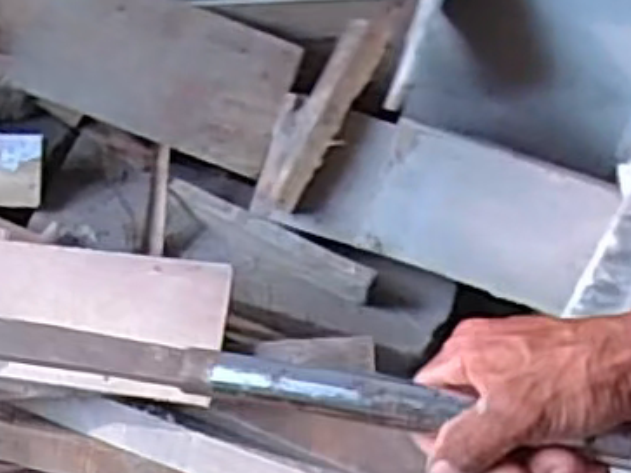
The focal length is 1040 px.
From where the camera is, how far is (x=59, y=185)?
62.40 inches

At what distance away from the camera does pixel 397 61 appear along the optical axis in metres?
1.50

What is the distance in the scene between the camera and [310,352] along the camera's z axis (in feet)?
4.40

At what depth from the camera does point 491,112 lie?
4.948ft

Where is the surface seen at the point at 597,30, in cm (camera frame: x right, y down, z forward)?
(36.6, -26.7, 148.4)

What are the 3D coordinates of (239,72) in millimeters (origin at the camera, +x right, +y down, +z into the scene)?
(-112, -232, 1521)

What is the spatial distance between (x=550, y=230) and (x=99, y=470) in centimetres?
67.1

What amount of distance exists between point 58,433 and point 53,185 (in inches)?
16.62

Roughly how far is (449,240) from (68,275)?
0.51m

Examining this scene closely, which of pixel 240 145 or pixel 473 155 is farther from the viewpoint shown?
pixel 240 145

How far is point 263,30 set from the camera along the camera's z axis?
1.52 metres

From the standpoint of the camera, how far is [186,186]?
1566 mm

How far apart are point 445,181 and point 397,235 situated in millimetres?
94

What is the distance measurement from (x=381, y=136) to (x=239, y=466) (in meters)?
0.50

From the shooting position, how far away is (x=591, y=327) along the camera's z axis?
50.2cm

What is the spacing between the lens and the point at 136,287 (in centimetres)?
132.7

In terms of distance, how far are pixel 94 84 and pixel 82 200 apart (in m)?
0.17

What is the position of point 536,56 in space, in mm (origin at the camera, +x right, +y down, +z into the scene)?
(293, -239, 1504)

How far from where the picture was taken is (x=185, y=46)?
1519 millimetres
